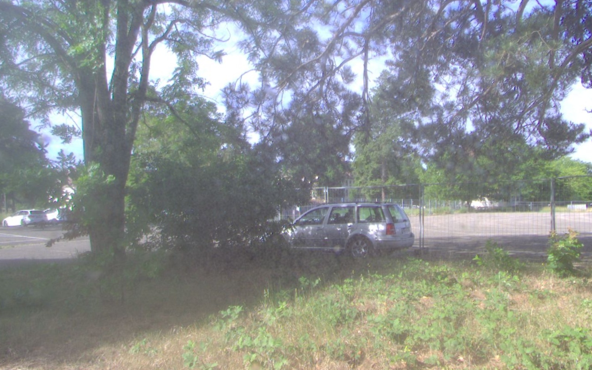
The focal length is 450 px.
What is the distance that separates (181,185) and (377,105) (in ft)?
18.0

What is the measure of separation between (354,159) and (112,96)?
5343 millimetres

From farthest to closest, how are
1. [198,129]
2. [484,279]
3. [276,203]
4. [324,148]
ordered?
[198,129], [324,148], [276,203], [484,279]

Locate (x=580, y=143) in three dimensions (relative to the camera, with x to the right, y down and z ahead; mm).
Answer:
(7620, -1082, 11800)

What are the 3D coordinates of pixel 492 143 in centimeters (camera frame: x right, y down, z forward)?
(499, -102, 1133)

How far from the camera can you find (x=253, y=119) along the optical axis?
830 centimetres

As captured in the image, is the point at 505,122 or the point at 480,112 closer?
the point at 505,122

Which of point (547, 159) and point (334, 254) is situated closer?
point (334, 254)

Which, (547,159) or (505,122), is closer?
(505,122)

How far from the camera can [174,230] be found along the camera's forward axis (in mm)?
8754

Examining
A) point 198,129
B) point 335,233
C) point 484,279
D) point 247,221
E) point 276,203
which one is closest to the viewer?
point 484,279

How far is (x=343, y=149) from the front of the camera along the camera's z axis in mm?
9396

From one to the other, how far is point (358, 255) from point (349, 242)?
1.65ft

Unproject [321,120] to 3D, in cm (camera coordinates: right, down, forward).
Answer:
(54, -128, 953)

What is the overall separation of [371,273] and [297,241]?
2585 mm

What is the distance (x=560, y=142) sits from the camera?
10602 mm

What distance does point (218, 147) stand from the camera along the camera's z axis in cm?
1346

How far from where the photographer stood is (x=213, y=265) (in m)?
9.17

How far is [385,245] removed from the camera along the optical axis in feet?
35.7

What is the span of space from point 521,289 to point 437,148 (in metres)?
6.36

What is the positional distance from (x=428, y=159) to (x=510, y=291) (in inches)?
260

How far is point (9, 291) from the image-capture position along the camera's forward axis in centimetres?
697

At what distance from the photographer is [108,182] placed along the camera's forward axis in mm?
4711
